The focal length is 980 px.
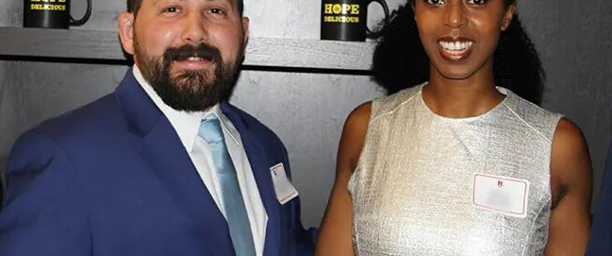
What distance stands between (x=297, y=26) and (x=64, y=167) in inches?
52.4

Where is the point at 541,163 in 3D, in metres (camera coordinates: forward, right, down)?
(2.37, 0.56, 0.09)

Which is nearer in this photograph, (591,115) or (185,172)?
(185,172)

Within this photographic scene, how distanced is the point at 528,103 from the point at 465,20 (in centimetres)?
33

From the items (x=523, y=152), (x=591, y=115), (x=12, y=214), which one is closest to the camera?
(x=12, y=214)

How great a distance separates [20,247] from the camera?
193cm

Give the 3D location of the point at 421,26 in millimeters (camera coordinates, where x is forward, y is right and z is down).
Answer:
(2356, 278, -242)

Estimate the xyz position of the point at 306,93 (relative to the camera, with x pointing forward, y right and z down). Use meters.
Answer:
(3.20, 0.00, -0.11)

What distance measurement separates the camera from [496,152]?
2.39m

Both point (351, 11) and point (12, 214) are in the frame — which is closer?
point (12, 214)

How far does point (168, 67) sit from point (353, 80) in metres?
1.16

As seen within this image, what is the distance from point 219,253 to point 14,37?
102 cm

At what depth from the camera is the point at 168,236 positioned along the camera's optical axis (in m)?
2.02

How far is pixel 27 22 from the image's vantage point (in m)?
2.74

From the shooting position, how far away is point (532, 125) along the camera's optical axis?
7.94 feet

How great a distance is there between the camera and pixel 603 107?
2.80m

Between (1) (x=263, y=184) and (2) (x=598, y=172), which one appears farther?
(2) (x=598, y=172)

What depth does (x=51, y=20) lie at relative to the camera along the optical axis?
108 inches

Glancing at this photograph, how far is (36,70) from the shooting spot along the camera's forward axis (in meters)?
3.12

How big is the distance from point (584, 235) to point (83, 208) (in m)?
1.18

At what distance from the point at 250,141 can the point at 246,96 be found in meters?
0.82

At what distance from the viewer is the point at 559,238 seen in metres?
2.37

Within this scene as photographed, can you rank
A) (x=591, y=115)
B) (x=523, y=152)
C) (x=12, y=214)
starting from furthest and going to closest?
(x=591, y=115) > (x=523, y=152) > (x=12, y=214)
